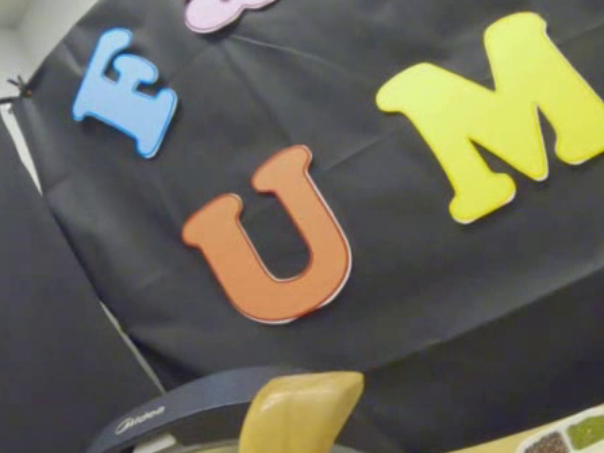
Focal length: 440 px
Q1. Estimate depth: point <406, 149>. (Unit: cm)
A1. About 70.3 centimeters.

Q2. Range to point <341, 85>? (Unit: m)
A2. 0.732 meters or so.

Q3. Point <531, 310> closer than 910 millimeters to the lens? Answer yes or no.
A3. yes

